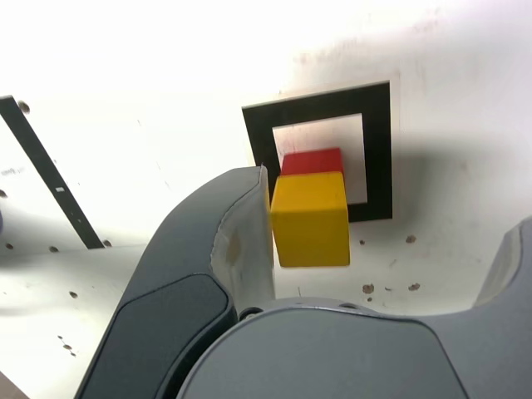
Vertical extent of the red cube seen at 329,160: 2.8 centimetres.
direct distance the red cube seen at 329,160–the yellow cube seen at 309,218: 6.0 centimetres.
